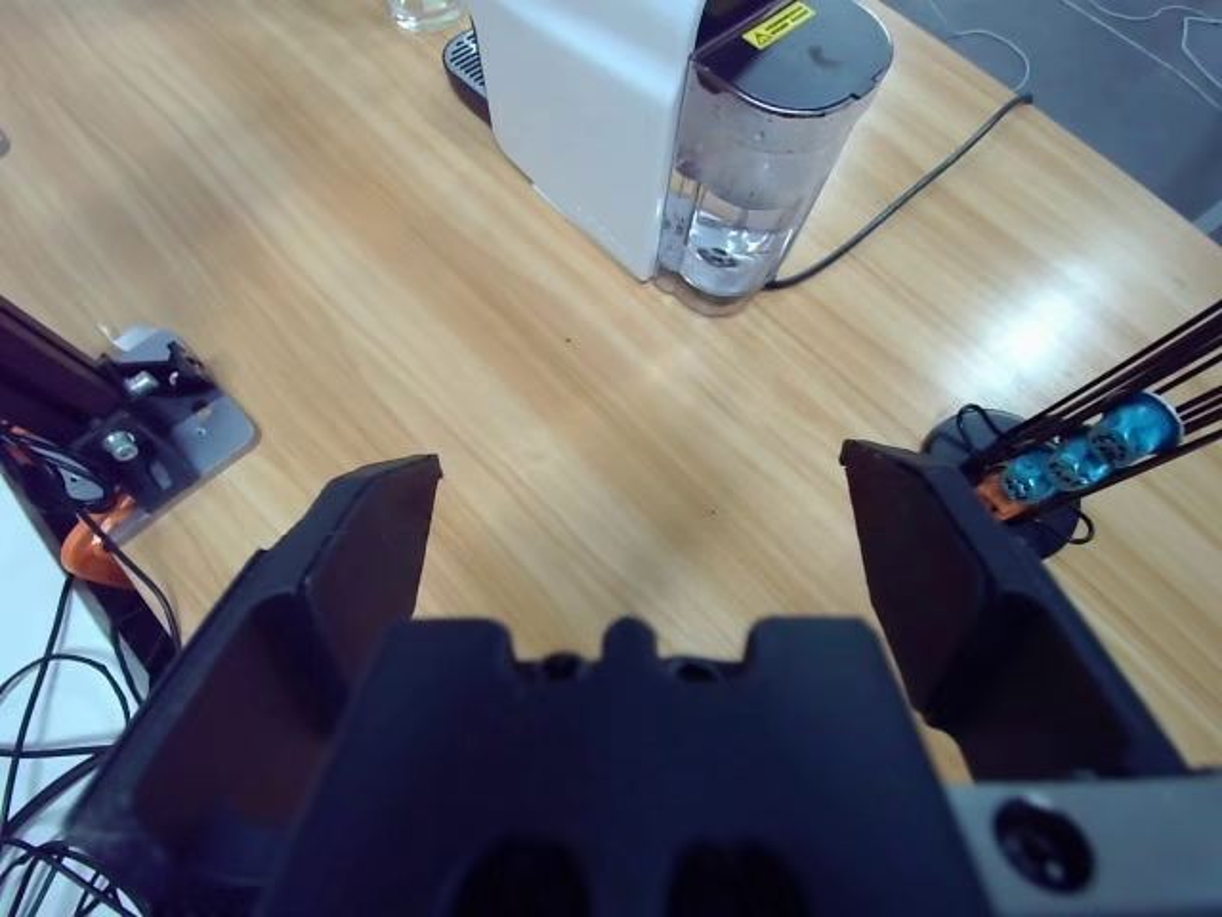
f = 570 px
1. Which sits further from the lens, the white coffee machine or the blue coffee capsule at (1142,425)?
That's the white coffee machine.
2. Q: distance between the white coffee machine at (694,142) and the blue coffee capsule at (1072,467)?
Close to 26.0cm.
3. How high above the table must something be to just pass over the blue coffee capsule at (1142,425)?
It reaches 14.2cm.
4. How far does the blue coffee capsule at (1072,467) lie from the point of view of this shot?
I'd estimate 28.9cm.
